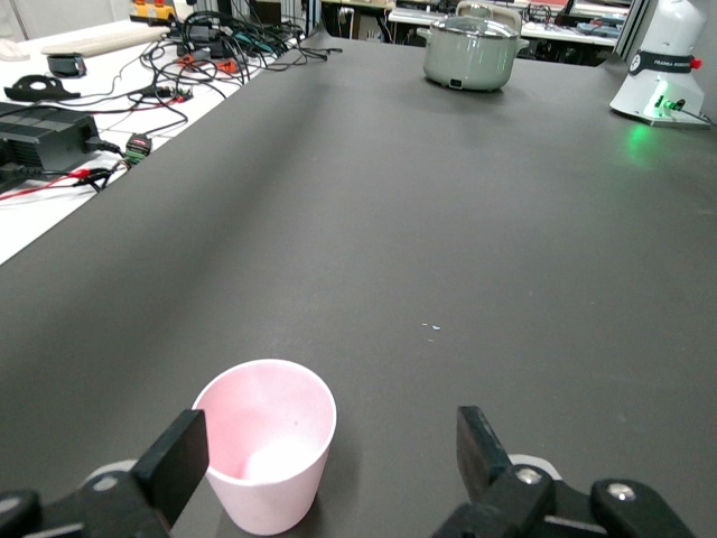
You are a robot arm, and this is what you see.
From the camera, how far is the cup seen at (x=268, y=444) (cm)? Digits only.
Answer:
29.1
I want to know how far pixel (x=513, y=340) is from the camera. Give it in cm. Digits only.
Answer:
40.6
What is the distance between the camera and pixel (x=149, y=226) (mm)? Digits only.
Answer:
515
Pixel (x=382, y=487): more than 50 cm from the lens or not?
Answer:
no
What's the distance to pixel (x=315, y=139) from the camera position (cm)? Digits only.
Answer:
79.0
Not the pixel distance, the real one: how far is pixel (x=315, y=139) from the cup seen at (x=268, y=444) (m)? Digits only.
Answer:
0.615
